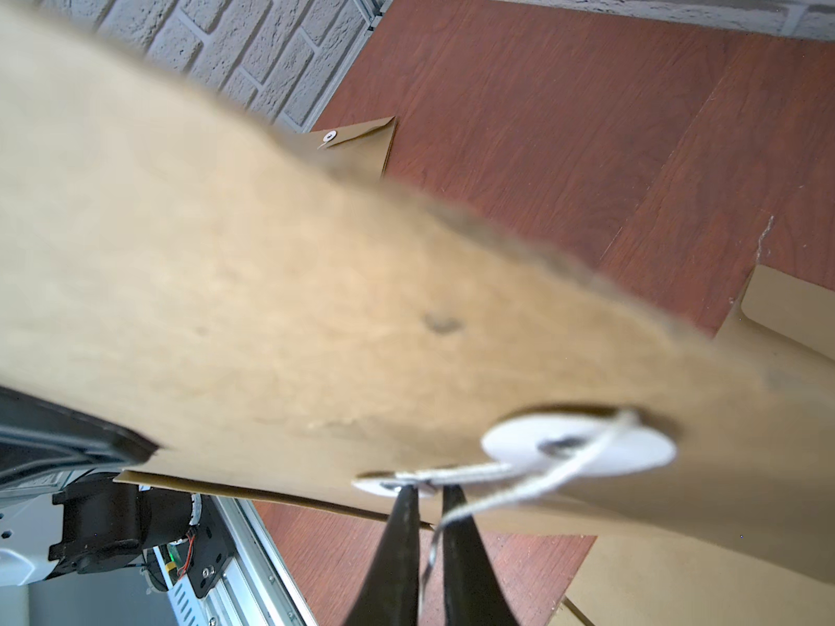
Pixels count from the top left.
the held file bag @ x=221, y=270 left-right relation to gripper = left
